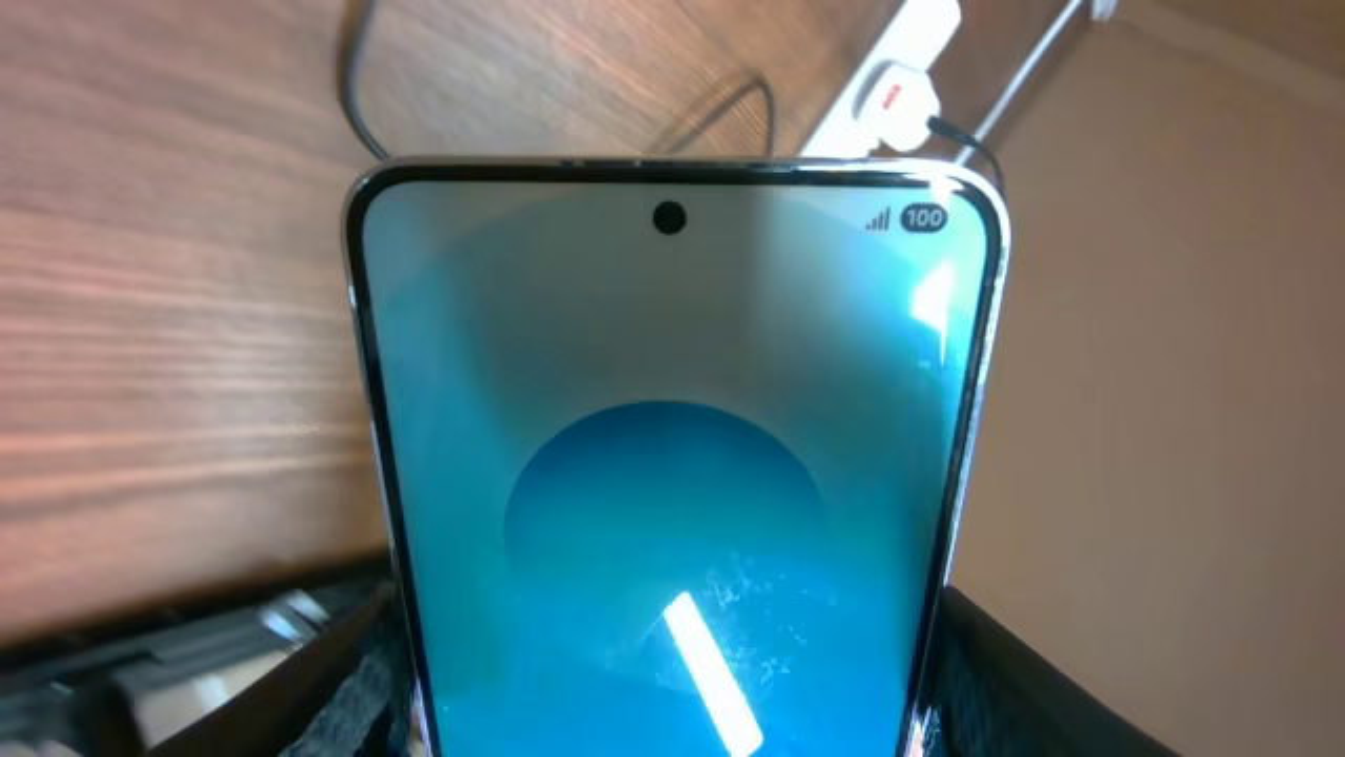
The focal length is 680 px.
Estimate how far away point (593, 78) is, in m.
0.336
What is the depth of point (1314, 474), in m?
0.670
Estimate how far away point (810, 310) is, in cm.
7.4
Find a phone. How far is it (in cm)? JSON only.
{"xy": [675, 339], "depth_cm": 7.5}
